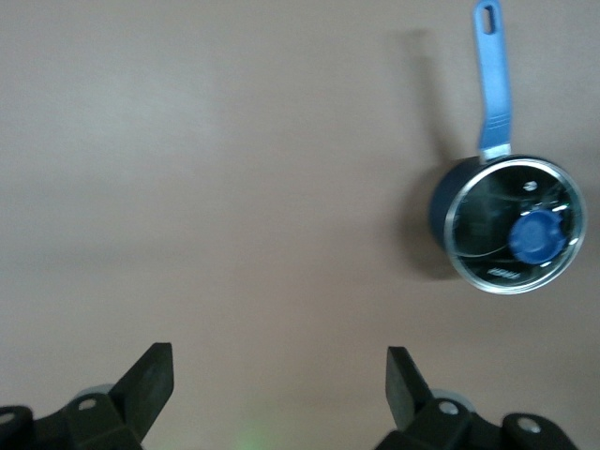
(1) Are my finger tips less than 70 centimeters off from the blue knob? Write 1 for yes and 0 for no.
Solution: 1
